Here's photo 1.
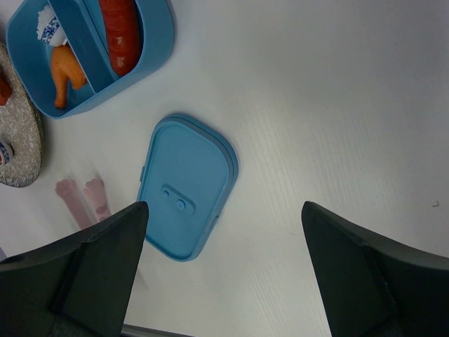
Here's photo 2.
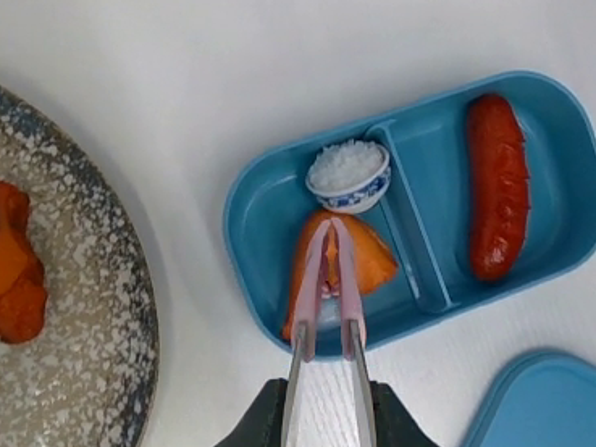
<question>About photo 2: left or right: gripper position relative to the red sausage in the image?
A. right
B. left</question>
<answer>B.</answer>
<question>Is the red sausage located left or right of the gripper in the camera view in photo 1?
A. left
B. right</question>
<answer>A.</answer>
